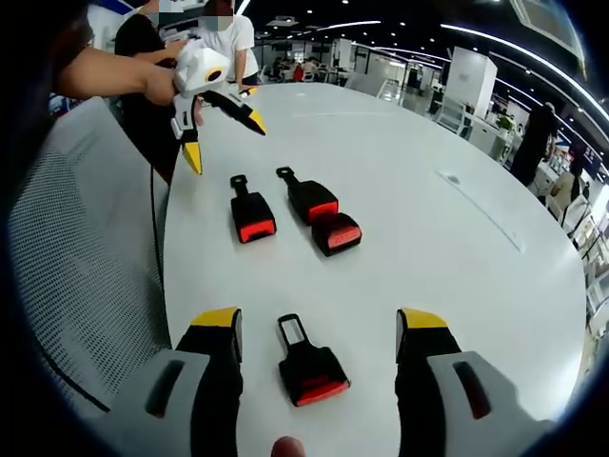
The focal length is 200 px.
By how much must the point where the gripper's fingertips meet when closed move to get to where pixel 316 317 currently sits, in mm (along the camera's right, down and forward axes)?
(1, 30, 67)

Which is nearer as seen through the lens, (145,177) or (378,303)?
(378,303)

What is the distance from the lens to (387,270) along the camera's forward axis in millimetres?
237

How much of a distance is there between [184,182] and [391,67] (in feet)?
16.394

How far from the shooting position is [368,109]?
0.798 meters

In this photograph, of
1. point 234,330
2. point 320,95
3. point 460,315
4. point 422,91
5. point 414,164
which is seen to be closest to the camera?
point 234,330

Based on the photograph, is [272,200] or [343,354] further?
[272,200]

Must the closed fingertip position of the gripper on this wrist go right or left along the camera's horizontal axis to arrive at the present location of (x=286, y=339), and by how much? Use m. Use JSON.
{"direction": "left", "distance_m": 0.028}

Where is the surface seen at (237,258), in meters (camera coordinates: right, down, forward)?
(-0.091, 0.037, 0.235)

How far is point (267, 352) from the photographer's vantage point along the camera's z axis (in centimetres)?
16.2

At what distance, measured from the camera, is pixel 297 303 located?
202mm

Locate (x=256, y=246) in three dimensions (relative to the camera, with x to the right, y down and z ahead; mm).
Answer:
(-71, 23, 250)

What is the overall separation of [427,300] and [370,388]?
0.128 meters

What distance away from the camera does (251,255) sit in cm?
23.9

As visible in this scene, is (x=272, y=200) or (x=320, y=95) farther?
(x=320, y=95)

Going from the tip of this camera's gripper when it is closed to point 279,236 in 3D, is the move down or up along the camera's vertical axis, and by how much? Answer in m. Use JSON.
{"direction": "up", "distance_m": 0.051}

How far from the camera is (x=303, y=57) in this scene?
366.2cm

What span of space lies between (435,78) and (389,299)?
4974 mm

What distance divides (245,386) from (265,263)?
0.142 meters

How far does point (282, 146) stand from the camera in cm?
44.7

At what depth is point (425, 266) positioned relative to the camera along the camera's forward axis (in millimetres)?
246

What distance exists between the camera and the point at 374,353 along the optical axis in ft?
0.546

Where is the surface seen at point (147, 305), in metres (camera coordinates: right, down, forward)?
(-0.198, 0.092, 0.168)

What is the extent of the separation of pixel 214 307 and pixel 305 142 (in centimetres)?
41.8

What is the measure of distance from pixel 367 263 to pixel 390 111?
36.22 inches

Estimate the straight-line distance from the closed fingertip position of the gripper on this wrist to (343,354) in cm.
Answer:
7.7

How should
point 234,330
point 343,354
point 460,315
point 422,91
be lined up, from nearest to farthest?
point 234,330
point 343,354
point 460,315
point 422,91
